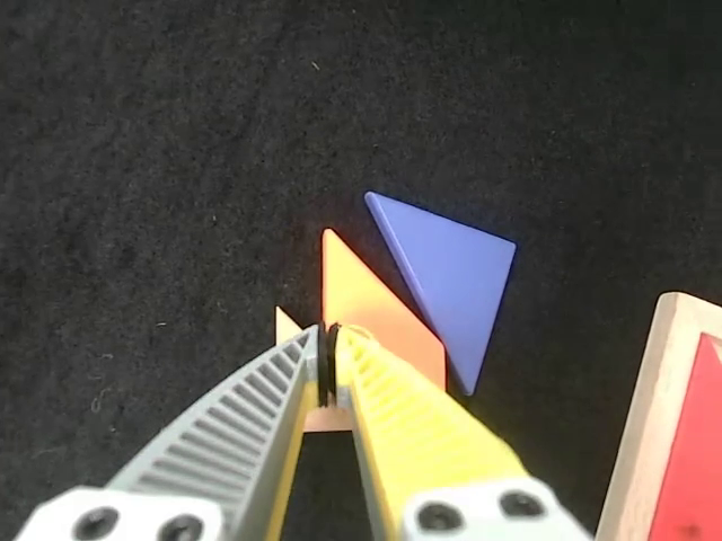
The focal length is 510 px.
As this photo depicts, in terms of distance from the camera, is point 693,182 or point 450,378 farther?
point 693,182

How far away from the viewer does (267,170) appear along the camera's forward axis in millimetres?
156

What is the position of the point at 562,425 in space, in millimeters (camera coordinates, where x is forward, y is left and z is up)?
(158, -66, -50)

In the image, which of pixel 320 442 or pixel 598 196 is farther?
pixel 598 196

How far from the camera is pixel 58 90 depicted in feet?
0.49

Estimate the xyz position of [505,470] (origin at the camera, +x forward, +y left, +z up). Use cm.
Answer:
(8.1, -2.5, -3.2)

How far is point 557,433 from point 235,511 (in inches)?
4.62

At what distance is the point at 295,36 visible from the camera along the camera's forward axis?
0.531 ft

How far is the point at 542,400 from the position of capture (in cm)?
15.8

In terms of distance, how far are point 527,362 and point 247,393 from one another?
0.09 metres

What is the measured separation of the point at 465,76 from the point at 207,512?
0.15 meters

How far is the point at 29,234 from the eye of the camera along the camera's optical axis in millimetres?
145

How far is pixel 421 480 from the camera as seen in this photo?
0.08 metres

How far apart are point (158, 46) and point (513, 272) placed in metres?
0.13

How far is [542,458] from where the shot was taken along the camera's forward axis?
6.16 inches

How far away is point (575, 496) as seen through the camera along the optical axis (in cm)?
15.6

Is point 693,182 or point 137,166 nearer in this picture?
point 137,166

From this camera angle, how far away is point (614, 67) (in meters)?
0.17

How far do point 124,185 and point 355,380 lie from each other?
9.1 centimetres

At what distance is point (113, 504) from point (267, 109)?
118mm

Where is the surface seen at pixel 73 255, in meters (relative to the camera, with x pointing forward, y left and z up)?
(0.146, 0.078, 0.002)
